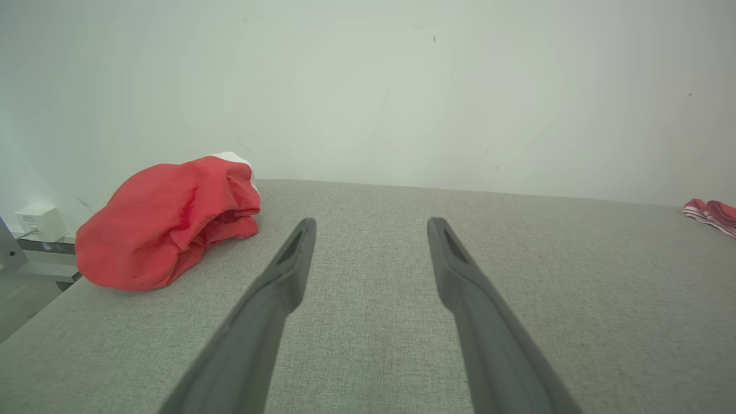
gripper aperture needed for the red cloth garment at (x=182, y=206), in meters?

About 0.111 meters

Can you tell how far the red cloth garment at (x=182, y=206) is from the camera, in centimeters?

About 26.2 centimeters

